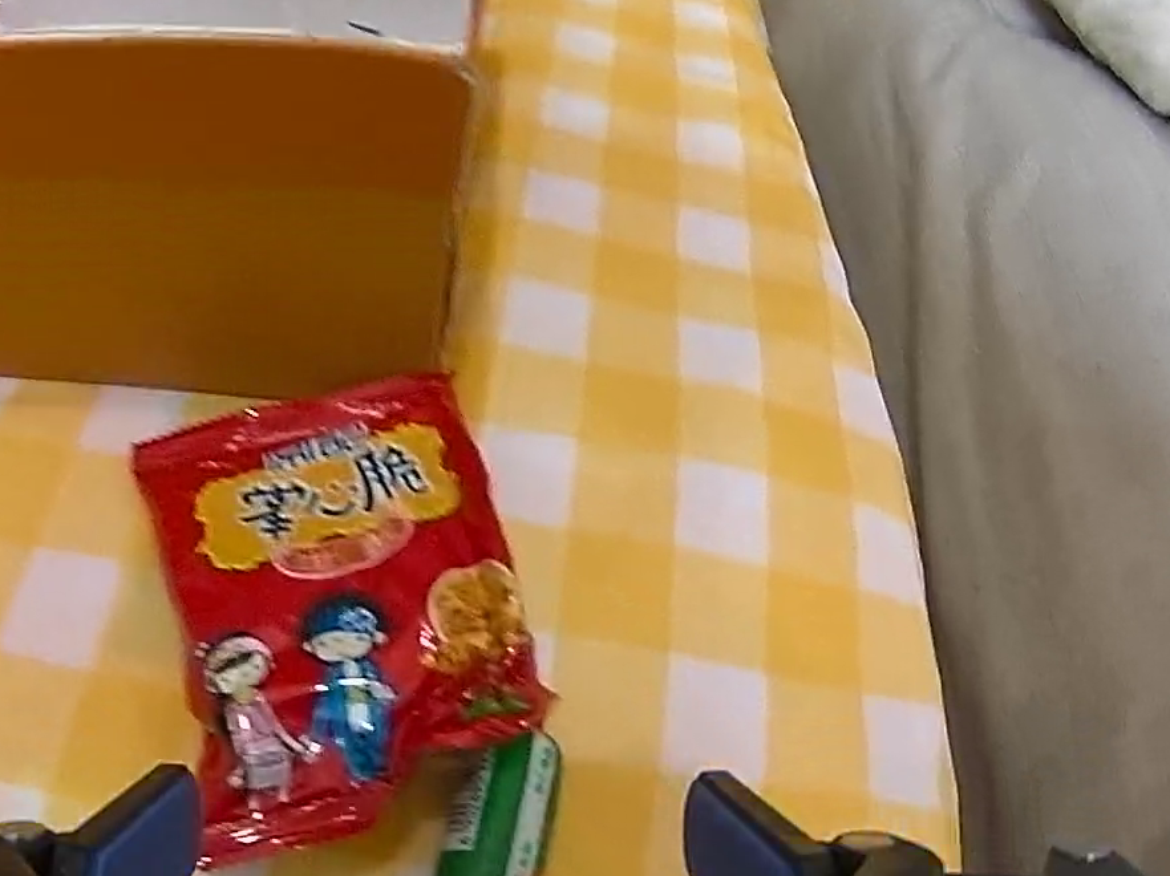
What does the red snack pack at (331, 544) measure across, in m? It measures about 0.074 m.
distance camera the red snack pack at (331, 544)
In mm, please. Roughly 231 mm from the viewpoint.
